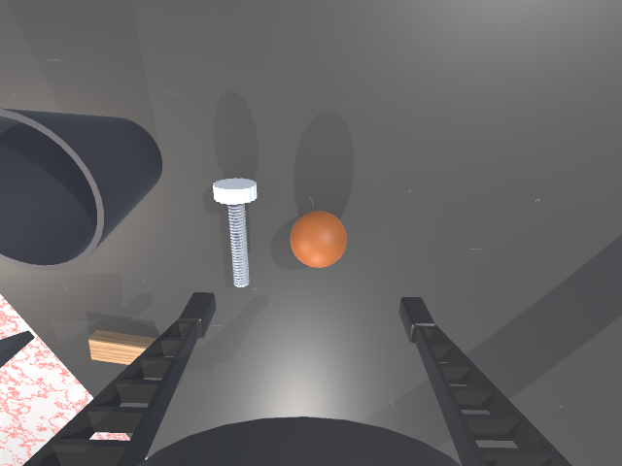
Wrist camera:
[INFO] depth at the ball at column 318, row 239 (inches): 8
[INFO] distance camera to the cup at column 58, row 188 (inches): 8
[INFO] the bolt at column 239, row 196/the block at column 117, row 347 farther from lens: block
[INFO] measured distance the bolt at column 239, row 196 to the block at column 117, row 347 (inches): 7
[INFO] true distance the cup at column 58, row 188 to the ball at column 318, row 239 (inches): 7
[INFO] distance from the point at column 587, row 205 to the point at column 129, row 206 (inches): 12
